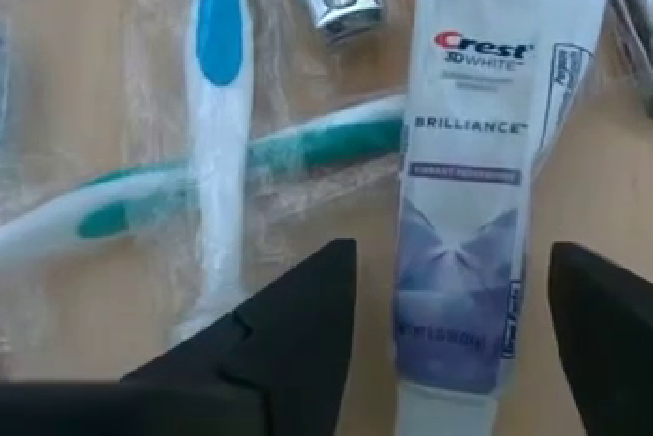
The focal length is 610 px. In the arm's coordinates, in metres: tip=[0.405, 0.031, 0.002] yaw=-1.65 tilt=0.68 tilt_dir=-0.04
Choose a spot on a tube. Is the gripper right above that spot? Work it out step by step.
Tube: at (474, 195)
Spot straight below the gripper: (468, 263)
Error right in the image ≈ 0.000 m
Error up in the image ≈ 0.009 m
Image right, in the arm's axes = (cos(yaw), sin(yaw)) = (cos(-1.65), sin(-1.65)) = (-0.079, -0.997)
Image up, in the arm's axes = (-sin(yaw), cos(yaw)) = (0.997, -0.079)
Move = error right * image right + error up * image up = 0.000 * (-0.079, -0.997) + 0.009 * (0.997, -0.079) = (0.009, -0.001) m
Goal = tip + move = (0.405, 0.031) + (0.009, -0.001) = (0.414, 0.030) m
Length of the move = sqrt(0.009^2 + (-0.001)^2) = 0.009 m
Lined up (within 0.02 m)? 0.009 < 0.02, so yes
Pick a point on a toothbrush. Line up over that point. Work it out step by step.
Toothbrush: at (217, 25)
Spot straight below the gripper: (468, 263)
Error right in the image ≈ -0.049 m
Error up in the image ≈ 0.047 m
Image right, in the arm's axes = (cos(yaw), sin(yaw)) = (cos(-1.65), sin(-1.65)) = (-0.079, -0.997)
Image up, in the arm's axes = (-sin(yaw), cos(yaw)) = (0.997, -0.079)
Move = error right * image right + error up * image up = -0.049 * (-0.079, -0.997) + 0.047 * (0.997, -0.079) = (0.051, 0.045) m
Goal = tip + move = (0.405, 0.031) + (0.051, 0.045) = (0.456, 0.076) m
Length of the move = sqrt(0.051^2 + 0.045^2) = 0.068 m
Lined up already (within 0.02 m)? 0.068 >= 0.02, so no
